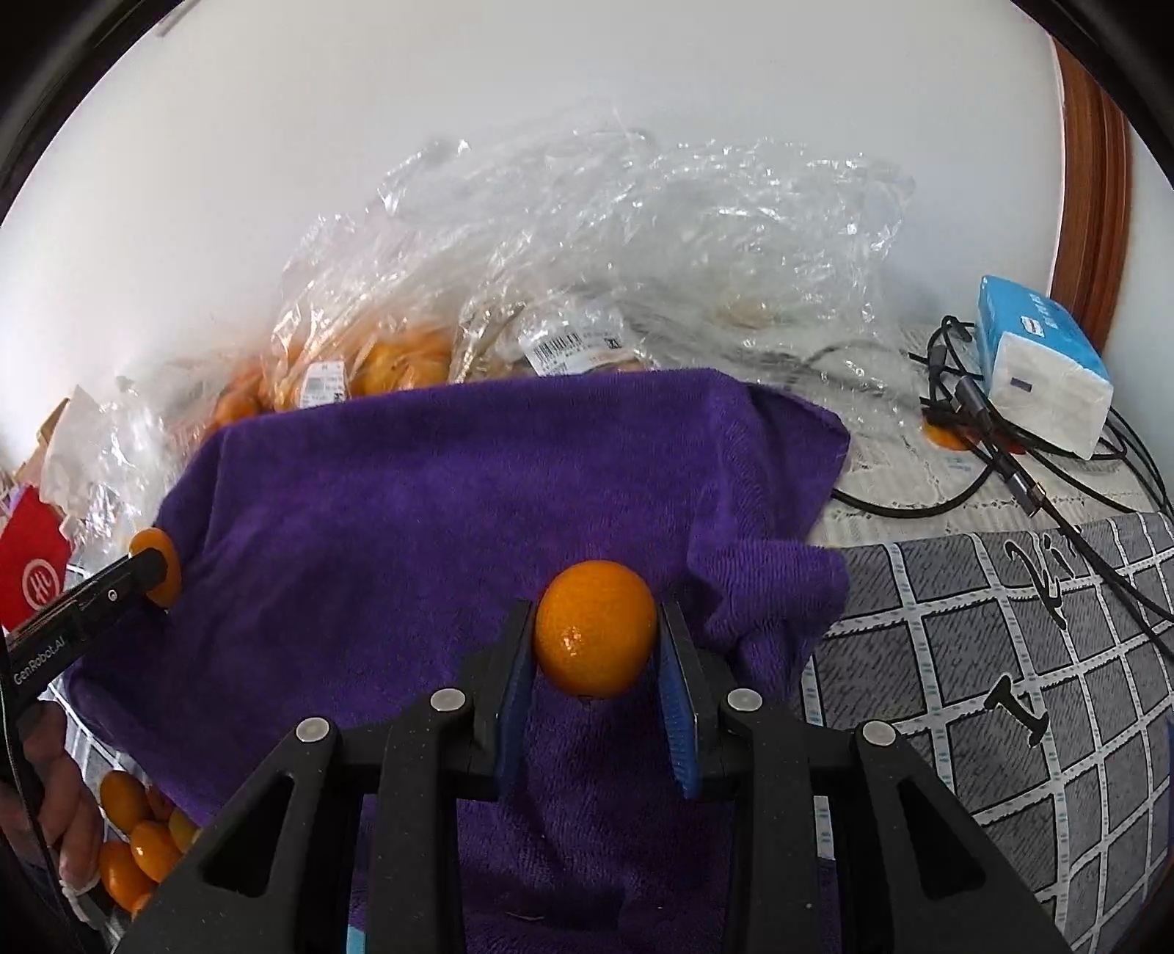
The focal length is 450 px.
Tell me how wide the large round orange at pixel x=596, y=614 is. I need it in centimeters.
2.9 centimeters

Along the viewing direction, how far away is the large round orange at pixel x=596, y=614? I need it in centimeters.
10.2 centimeters

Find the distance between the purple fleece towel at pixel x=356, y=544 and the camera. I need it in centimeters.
18.4 centimeters

